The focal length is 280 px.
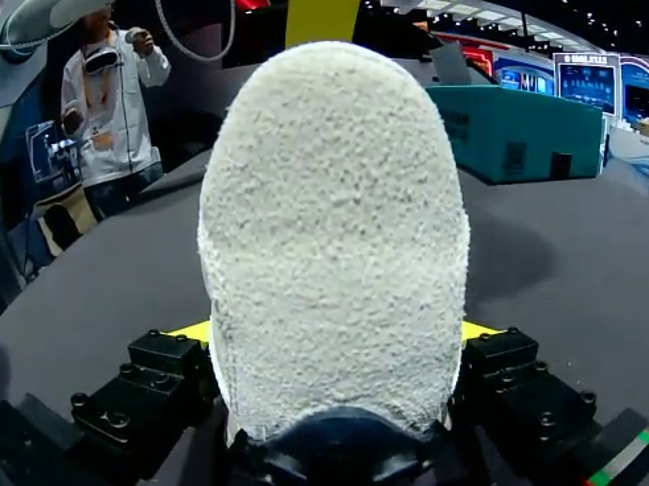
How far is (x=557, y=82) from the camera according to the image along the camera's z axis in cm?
365.7

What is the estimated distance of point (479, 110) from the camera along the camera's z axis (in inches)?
13.22

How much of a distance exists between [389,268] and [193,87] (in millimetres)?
2828

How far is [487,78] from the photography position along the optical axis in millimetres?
2216

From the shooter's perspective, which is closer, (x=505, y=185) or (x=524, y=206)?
(x=524, y=206)

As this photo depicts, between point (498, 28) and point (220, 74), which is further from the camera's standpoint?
point (498, 28)

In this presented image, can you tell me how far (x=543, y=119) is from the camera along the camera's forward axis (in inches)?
11.45

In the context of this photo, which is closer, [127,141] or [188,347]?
[188,347]

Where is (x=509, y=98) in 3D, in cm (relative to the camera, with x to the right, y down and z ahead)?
(24.9, -18.9, 27.8)

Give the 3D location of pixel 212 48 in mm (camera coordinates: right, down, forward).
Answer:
(-1080, -1788, 2002)

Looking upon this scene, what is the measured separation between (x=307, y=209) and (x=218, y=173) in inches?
0.83

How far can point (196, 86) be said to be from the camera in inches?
84.14

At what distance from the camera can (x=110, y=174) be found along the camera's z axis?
0.890m

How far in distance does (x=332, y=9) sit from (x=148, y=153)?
135.8 centimetres

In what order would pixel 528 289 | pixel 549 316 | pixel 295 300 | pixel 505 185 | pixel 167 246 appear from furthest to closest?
pixel 505 185 → pixel 167 246 → pixel 528 289 → pixel 549 316 → pixel 295 300

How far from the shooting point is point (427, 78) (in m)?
2.221

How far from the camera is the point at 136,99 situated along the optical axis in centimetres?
95.5

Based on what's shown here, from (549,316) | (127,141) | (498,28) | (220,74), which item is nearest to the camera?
(549,316)

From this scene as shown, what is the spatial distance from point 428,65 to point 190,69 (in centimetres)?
229.6

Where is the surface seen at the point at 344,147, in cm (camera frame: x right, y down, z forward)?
(0.4, -1.9, 5.2)

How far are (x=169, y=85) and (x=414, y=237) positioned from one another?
9.666ft

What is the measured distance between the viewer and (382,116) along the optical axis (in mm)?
51

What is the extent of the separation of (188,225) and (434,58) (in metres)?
0.897
